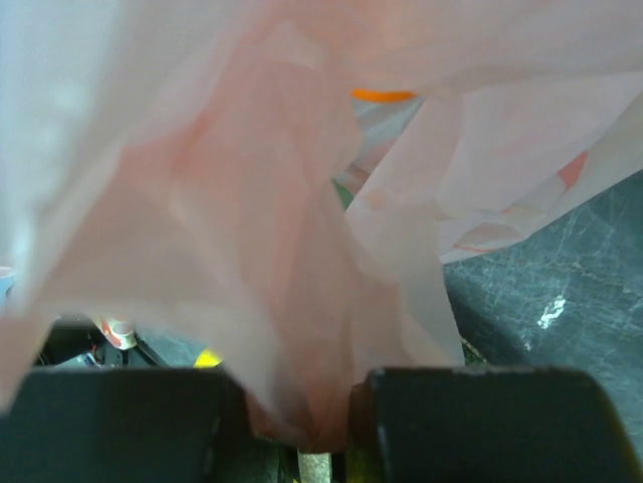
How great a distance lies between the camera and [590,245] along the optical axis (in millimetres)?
186

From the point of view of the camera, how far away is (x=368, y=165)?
238 mm

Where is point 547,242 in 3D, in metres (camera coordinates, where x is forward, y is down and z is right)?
(0.197, 0.000, 0.115)

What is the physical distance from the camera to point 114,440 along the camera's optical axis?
3.1cm

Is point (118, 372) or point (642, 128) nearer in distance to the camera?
point (118, 372)

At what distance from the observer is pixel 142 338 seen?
50.8 cm

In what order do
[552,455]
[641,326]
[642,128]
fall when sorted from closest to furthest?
1. [552,455]
2. [642,128]
3. [641,326]

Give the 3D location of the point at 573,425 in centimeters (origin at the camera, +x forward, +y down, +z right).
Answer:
(3.1, 1.5, 2.0)

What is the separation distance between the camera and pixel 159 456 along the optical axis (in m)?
0.034

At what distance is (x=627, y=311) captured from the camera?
185mm

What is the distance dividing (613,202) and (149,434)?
20.8 centimetres

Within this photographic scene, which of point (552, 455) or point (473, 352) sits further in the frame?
point (473, 352)

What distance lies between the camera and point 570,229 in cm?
19.0

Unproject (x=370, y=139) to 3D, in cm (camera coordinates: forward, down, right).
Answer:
(23.2, -6.1, 3.0)

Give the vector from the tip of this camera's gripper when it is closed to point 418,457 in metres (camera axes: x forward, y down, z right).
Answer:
(-0.117, -0.003, 0.010)

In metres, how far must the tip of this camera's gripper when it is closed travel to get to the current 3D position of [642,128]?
0.151

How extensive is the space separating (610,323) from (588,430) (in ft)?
0.663

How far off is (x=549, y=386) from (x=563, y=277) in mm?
194

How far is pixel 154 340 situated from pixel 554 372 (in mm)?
520

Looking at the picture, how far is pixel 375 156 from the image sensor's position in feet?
0.763

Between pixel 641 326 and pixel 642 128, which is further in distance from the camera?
pixel 641 326

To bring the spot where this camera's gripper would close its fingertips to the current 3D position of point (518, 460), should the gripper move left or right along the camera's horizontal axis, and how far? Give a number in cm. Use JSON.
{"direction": "right", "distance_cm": 1.7}

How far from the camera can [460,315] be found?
23.5 cm

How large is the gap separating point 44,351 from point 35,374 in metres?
0.616

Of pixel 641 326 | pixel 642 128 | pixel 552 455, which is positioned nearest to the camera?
pixel 552 455

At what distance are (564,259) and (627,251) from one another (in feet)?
0.084

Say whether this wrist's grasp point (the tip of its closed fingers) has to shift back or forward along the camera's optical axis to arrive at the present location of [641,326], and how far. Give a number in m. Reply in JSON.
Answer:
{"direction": "forward", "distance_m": 0.035}
